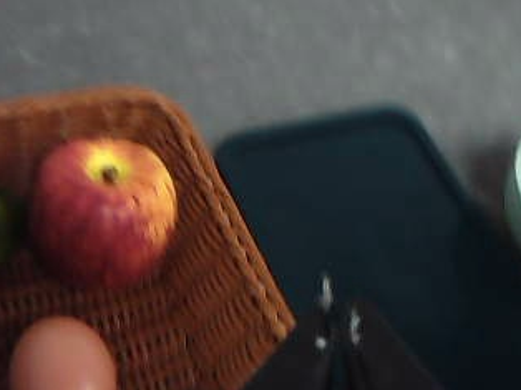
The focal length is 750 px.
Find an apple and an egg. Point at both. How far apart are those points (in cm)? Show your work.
Apple: at (105, 199), depth ~ 35.6 cm
Egg: at (62, 370), depth ~ 33.0 cm
Gap across the image ~ 7.3 cm
Depth gap = 35.6 - 33.0 = 2.6 cm
Total distance = sqrt(gap across the image**2 + depth gap**2) = sqrt(7.3**2 + 2.6**2) = 7.7 cm
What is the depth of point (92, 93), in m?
0.419
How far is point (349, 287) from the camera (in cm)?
46.0
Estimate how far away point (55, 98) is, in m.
0.409
